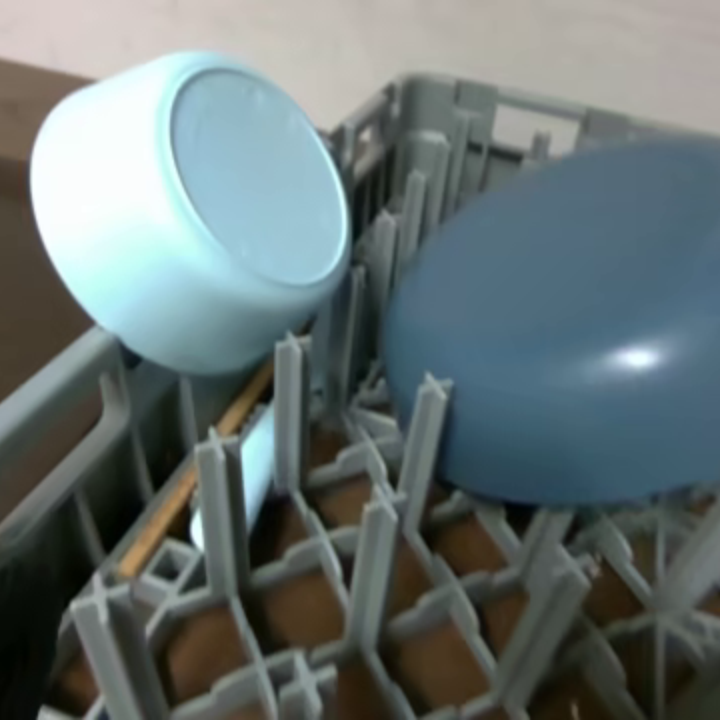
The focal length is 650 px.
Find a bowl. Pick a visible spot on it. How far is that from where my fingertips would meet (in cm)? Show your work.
Where the fingertips would meet: at (394, 595), depth ≈ 9.5 cm
Bowl: at (195, 211), depth ≈ 19.7 cm
Forward = object depth - fingertip depth = 19.7 - 9.5 = 10.2 cm
Right of the fingertips ≈ -6.1 cm
Down from the fingertips ≈ -7.9 cm
Distance = √(forward² + right² + down²) = √(10.2² + (-6.1)² + (-7.9)²) = 14.3 cm
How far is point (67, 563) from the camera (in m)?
0.22
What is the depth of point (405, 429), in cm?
26.3
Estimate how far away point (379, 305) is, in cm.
33.6
